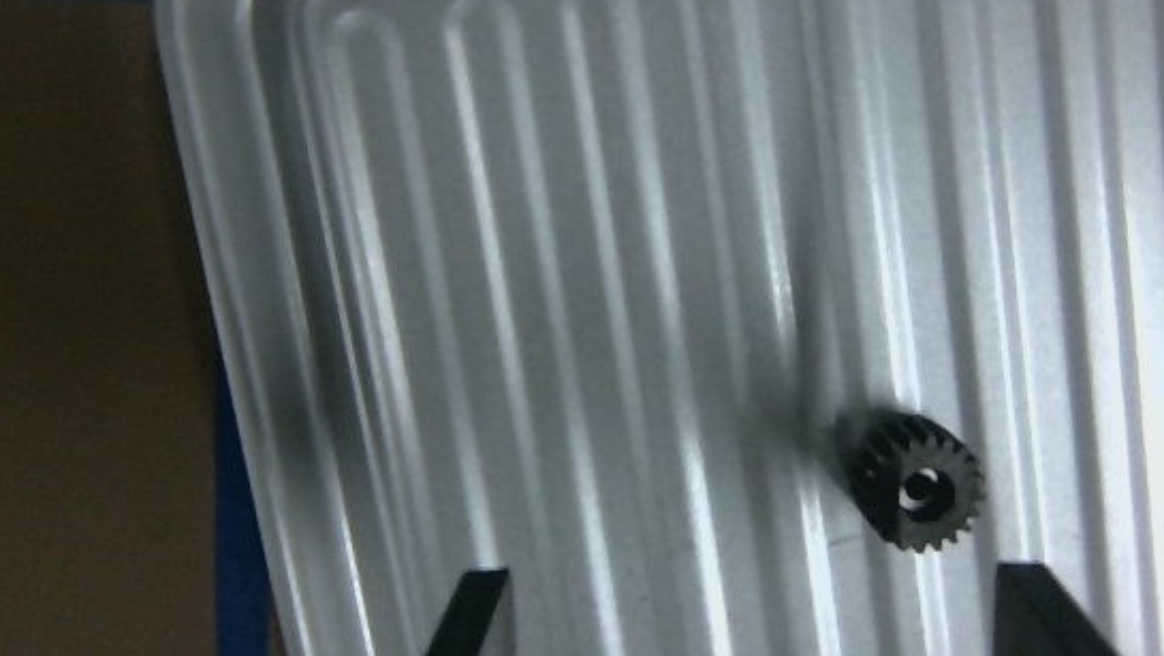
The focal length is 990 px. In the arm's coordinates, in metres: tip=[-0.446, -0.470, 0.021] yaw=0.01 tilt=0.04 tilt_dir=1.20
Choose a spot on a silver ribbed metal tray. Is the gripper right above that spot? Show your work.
Silver ribbed metal tray: pixel (206, 16)
Spot straight below the gripper: (738, 547)
Gap right in the image ≈ -0.088 m
Gap up in the image ≈ 0.097 m
Image right, in the arm's axes = (cos(yaw), sin(yaw)) = (cos(0.01), sin(0.01)) = (1.000, 0.010)
Image up, in the arm's axes = (-sin(yaw), cos(yaw)) = (-0.010, 1.000)
Move = gap right × image right + gap up × image up = -0.088 × (1.000, 0.010) + 0.097 × (-0.010, 1.000) = (-0.089, 0.096) m
Target = tip + move = (-0.446, -0.470) + (-0.089, 0.096) = (-0.535, -0.374) m
Length of the move = √((-0.089)² + 0.096²) = 0.131 m
Lined up (within 0.02 m)? 0.131 ≥ 0.02, so no
